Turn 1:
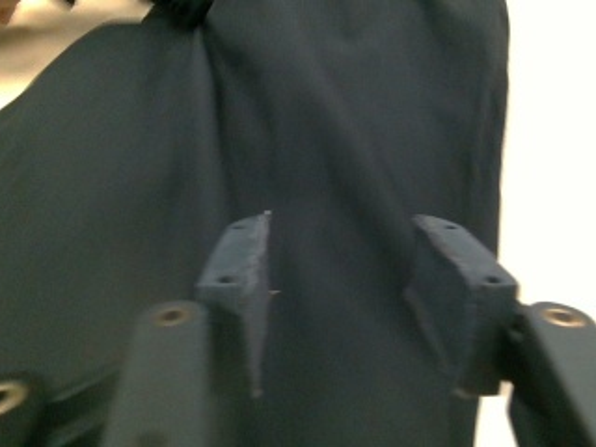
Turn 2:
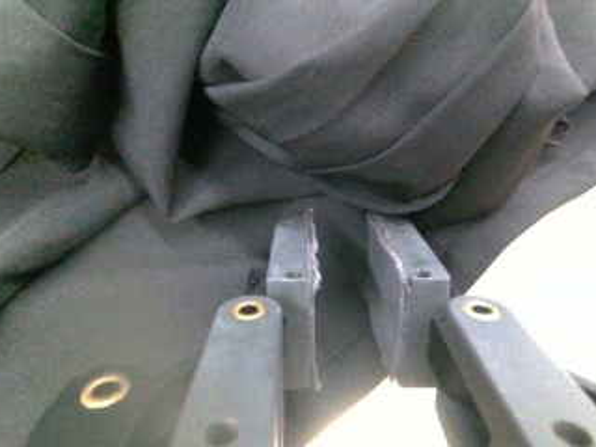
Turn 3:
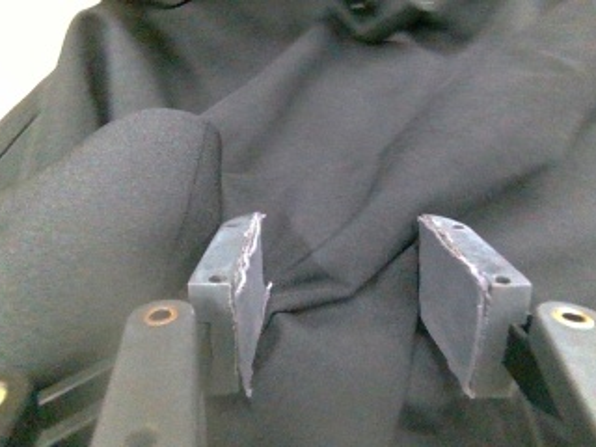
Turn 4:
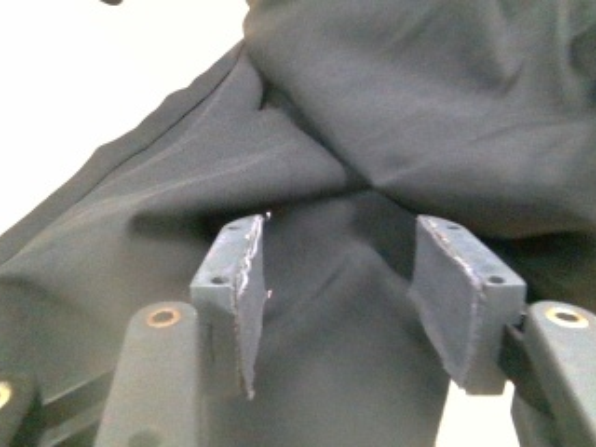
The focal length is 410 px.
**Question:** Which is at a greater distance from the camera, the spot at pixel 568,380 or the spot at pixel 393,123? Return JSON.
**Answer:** {"answer": "spot at pixel 393,123"}

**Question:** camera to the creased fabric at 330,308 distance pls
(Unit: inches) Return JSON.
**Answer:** {"answer_in": 4.6}

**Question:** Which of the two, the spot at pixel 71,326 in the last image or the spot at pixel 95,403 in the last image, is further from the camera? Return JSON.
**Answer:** {"answer": "spot at pixel 71,326 in the last image"}

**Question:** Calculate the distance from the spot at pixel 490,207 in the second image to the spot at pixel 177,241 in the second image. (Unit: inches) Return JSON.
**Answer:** {"answer_in": 3.8}

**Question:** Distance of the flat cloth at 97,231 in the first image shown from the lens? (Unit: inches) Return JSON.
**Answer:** {"answer_in": 8.1}

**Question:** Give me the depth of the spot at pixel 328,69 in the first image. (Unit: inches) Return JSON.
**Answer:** {"answer_in": 9.8}

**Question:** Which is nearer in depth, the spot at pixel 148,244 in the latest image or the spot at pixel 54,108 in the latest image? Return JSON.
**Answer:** {"answer": "spot at pixel 148,244 in the latest image"}

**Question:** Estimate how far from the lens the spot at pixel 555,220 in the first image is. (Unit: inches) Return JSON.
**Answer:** {"answer_in": 7.2}

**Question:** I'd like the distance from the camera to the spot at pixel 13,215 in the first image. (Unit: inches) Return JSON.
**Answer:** {"answer_in": 8.4}

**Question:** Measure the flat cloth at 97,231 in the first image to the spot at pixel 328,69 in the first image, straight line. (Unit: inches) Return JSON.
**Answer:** {"answer_in": 6.4}

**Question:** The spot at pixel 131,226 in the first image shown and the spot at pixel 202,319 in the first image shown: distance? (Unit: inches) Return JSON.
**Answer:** {"answer_in": 6.2}

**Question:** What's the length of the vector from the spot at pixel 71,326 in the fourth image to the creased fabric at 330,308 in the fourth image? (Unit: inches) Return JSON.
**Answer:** {"answer_in": 3.1}

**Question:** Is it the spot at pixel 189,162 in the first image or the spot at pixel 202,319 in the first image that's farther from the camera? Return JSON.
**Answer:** {"answer": "spot at pixel 189,162 in the first image"}

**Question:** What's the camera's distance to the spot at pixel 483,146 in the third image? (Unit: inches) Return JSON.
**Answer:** {"answer_in": 5.0}

